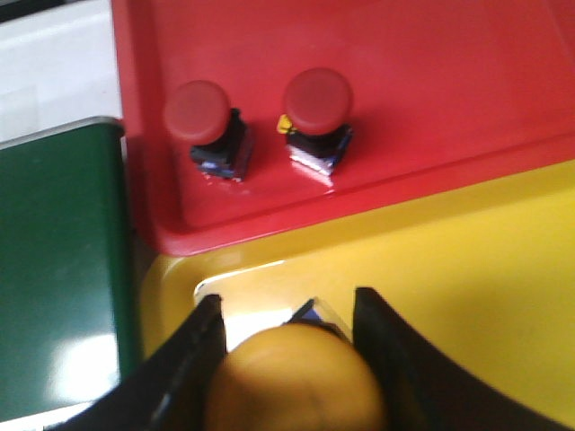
Is the red button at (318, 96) too wide to fit between gripper fingers that open to 2 cm? True or false? true
Which horizontal direction in the frame leads the red button to the yellow tray at (473, 262)? right
In the picture, would the red tray at (464, 84) be moved right or left to get to the red button? left
